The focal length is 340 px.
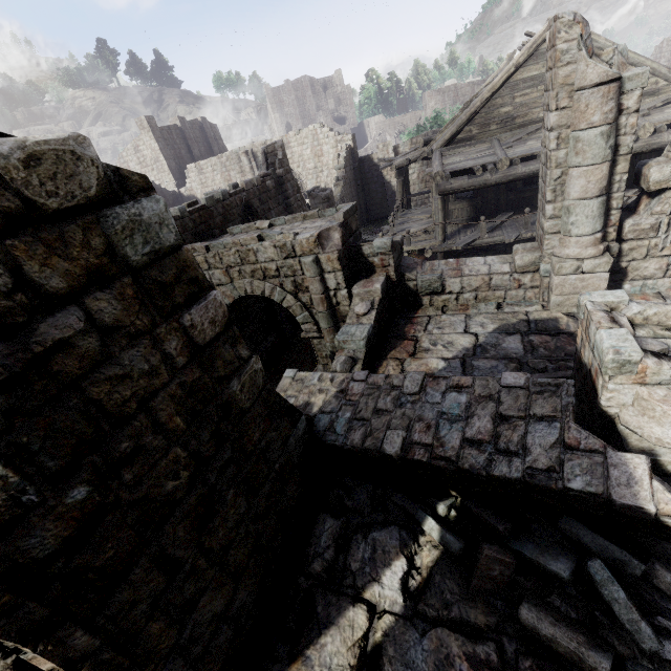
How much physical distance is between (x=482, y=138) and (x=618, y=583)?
15.1 metres

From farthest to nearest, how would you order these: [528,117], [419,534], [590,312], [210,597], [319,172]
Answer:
[319,172], [528,117], [419,534], [590,312], [210,597]

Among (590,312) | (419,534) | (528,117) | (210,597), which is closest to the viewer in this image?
(210,597)

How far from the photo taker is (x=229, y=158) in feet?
107

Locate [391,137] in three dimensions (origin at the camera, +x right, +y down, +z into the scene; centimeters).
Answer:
(1192, -4201, 7131)

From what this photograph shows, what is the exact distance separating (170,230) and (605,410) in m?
4.82

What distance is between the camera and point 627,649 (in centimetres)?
292

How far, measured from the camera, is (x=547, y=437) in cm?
354

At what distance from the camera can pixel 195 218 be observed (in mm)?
11398

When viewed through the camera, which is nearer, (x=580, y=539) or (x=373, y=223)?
(x=580, y=539)

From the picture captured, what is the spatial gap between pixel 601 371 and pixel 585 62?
18.0 ft

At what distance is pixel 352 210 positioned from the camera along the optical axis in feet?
30.1

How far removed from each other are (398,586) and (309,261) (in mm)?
6741

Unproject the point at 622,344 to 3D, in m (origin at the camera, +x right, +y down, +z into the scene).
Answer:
(2.91, 0.09, 3.41)

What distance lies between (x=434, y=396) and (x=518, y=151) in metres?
11.8

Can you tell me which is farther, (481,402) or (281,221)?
(281,221)

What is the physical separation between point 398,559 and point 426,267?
721cm

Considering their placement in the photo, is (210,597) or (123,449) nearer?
(123,449)

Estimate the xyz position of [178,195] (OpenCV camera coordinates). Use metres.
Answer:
(-16.88, -15.07, 36.12)

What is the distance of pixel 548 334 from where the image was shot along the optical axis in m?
7.12

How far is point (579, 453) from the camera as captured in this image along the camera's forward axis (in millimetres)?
3307

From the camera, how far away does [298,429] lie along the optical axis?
4.80 metres

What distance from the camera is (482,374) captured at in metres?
6.59
